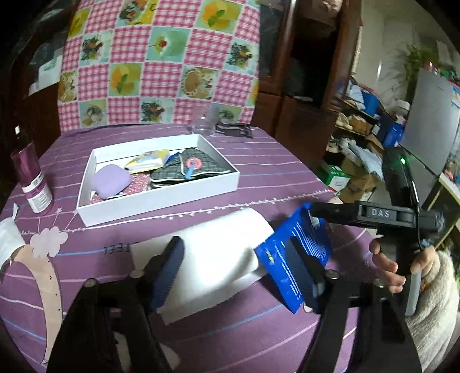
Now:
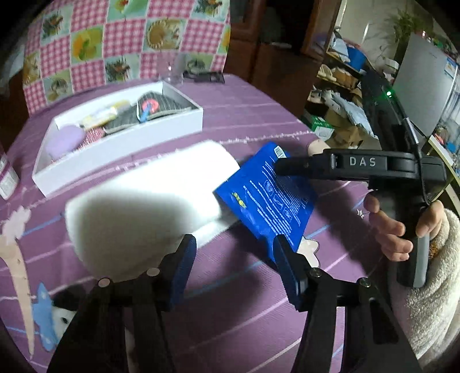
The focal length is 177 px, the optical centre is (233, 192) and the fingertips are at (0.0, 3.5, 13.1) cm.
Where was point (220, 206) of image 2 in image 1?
[256, 261]
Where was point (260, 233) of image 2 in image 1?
[281, 282]
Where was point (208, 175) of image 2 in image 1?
[247, 235]
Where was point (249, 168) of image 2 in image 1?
[281, 231]
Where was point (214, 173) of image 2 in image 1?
[252, 235]
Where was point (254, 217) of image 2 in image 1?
[279, 270]
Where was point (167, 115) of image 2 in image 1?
[209, 175]
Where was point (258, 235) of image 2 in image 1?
[280, 283]
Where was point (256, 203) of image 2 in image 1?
[281, 259]
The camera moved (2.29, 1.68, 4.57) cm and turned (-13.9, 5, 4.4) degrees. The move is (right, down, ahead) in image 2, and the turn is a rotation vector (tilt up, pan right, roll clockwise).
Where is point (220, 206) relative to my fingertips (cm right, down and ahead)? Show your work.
Match in image 1: (256, 261)
Lens distortion: too large to triangulate
Estimated depth ~ 13.5 cm
Right of the camera = (x - centre x) * depth / focal length = (220 - 233) * 13.5 / 177 = -1.0 cm
Down from the camera = (y - centre y) * depth / focal length = (206 - 192) * 13.5 / 177 = 1.1 cm
Offset = (right, down, depth) - fingertips = (-1.0, 1.1, 13.5) - (0.0, 3.5, 13.1) = (-1.0, -2.4, 0.4) cm
Between the fingers? no
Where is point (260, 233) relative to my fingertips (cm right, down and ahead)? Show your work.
Match in image 1: (281, 282)
Lens distortion: too large to triangulate
Estimated depth ~ 13.4 cm
Right of the camera = (x - centre x) * depth / focal length = (260 - 233) * 13.4 / 177 = 2.0 cm
Down from the camera = (y - centre y) * depth / focal length = (233 - 192) * 13.4 / 177 = 3.1 cm
Offset = (right, down, depth) - fingertips = (2.0, 3.1, 13.4) - (0.0, 3.5, 13.1) = (2.0, -0.4, 0.3) cm
Between the fingers? maybe
